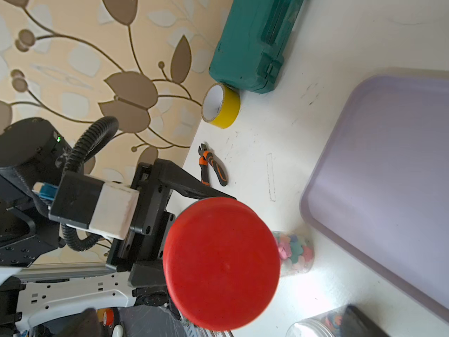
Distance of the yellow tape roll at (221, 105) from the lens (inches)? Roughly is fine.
21 in
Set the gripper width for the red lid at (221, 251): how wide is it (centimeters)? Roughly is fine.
6 cm
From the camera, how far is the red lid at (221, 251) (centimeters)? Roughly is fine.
12 cm
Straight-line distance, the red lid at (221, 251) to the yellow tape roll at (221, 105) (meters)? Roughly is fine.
0.45 m
